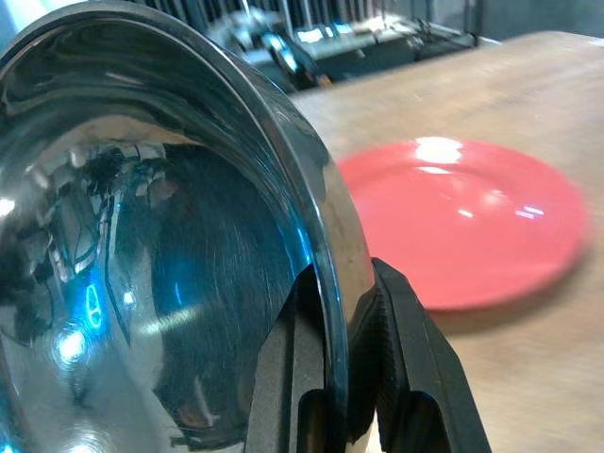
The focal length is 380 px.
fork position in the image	Not in view
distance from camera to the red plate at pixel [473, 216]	288 mm
